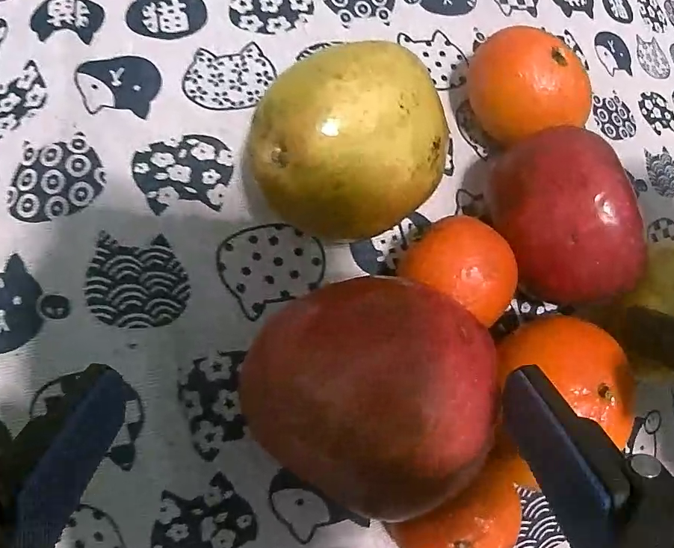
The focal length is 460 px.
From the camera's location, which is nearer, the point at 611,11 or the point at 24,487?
the point at 24,487

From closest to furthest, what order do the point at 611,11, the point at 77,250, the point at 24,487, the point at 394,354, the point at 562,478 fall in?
1. the point at 24,487
2. the point at 562,478
3. the point at 394,354
4. the point at 77,250
5. the point at 611,11

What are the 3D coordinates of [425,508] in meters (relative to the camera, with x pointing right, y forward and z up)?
(0.024, 0.109, -0.062)

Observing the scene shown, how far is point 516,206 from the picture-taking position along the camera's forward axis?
160mm

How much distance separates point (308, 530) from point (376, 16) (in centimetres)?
23.3

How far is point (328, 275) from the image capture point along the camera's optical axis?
0.18m

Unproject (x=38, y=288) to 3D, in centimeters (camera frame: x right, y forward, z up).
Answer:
(-10.2, 13.4, -0.7)

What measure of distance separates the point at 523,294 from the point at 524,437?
10.5 cm

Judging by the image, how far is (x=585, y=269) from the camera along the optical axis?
0.15 m

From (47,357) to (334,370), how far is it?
10.0 centimetres

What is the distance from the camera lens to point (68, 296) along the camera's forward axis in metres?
0.14

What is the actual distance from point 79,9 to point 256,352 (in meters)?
0.18

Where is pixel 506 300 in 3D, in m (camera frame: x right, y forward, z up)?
(0.060, 0.156, -0.010)

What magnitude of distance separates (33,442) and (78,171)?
0.11 metres

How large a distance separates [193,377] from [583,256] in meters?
0.14

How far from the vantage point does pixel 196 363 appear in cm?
15.2

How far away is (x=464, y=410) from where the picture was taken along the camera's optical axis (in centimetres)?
10.4

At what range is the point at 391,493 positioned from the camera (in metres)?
0.10

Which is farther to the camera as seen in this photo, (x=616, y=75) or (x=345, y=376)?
(x=616, y=75)

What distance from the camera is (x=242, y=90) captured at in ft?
0.60

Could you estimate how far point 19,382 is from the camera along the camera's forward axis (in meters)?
0.13

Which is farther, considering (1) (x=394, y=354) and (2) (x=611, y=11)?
(2) (x=611, y=11)

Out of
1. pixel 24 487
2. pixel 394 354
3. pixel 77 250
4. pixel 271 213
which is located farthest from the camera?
pixel 271 213
